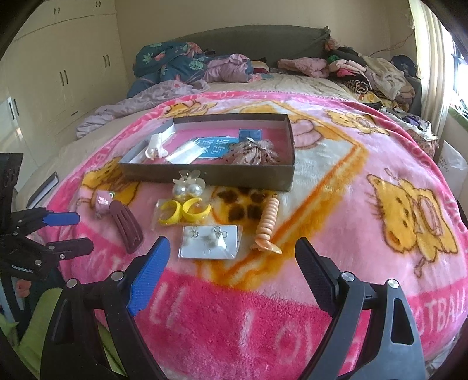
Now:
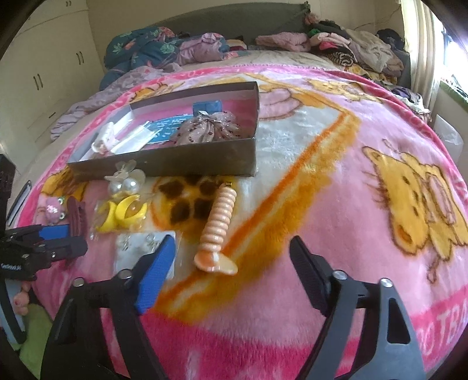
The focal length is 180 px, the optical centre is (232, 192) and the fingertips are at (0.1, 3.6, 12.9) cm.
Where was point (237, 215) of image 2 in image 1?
[279, 217]
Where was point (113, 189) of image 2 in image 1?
[178, 191]
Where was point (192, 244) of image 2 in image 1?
[247, 235]
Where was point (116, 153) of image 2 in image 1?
[172, 162]
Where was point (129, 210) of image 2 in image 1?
[195, 208]
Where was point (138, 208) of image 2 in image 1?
[204, 208]
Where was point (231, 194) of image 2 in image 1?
[276, 202]
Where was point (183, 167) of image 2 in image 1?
[238, 180]
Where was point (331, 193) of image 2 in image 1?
[342, 207]
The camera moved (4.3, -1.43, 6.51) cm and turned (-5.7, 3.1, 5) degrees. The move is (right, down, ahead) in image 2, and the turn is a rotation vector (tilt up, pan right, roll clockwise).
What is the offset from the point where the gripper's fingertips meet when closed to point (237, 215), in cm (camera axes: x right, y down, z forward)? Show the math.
Same point in image 1: (279, 217)
Lens distortion: small
Without the rotation = (279, 217) rotated by (5.7, -3.1, -5) degrees = (270, 195)
Parallax in x = 270 - 237 = 33 px
Pixels from centre = 270 - 232 = 38 px
Depth = (focal length × move right - pixels from centre × move ahead) / parallax = (180 × 4.3 - 38 × 6.51) / 33 = (774 - 247.38) / 33 = 526.62 / 33 = 16.0 cm
Right of the camera = (x - centre x) × depth / focal length = (237 - 232) × 16.0 / 180 = 0.4 cm
Down from the camera = (y - centre y) × depth / focal length = (215 - 192) × 16.0 / 180 = 2.0 cm
Offset = (right, down, depth) - fingertips = (0.4, 2.0, 16.0) - (0.1, 3.6, 12.9) = (0.3, -1.6, 3.1) cm
If I closed now, would that point be between the fingertips? no
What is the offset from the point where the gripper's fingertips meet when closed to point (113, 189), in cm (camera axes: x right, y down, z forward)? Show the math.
Same point in image 1: (178, 191)
Lens distortion: too large to triangulate
Depth by eye ≈ 16.4 cm
Right of the camera ≈ -12.8 cm
Down from the camera ≈ -0.3 cm
Offset = (right, down, depth) - fingertips = (-12.8, -0.3, 16.4) - (0.1, 3.6, 12.9) = (-12.9, -3.9, 3.5) cm
If I closed now, would that point be between the fingertips? no
